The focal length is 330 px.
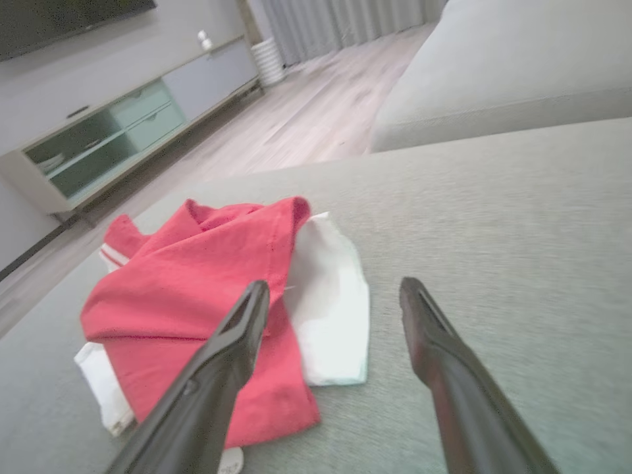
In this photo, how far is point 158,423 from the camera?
60mm

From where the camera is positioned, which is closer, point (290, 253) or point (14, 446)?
point (290, 253)

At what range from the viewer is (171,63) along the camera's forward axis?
2.693m

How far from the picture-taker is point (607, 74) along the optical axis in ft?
1.417

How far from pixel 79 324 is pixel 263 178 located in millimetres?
295

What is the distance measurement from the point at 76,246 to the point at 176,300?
195.8cm

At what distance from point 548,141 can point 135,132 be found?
235.2 cm

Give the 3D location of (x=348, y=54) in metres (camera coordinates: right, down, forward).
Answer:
(0.322, -1.797, 3.308)

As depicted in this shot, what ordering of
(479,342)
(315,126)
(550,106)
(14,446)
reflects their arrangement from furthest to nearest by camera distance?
(315,126), (550,106), (14,446), (479,342)

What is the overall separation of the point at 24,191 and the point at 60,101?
24.11 inches

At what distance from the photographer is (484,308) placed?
0.178 meters

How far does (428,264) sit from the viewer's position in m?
0.219

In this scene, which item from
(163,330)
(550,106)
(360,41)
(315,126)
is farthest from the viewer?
(360,41)

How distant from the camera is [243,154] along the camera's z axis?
6.456ft

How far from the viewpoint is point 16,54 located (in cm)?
181.0

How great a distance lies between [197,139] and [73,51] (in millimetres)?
907

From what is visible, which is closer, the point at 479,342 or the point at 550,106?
the point at 479,342

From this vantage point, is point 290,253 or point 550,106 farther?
point 550,106

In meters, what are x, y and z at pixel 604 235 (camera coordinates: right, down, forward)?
(0.175, -0.001, 0.186)

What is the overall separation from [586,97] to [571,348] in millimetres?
457

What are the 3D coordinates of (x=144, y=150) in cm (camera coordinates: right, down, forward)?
(-110.6, -55.6, 216.9)

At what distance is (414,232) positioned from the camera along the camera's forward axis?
251mm

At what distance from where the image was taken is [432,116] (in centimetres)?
55.2
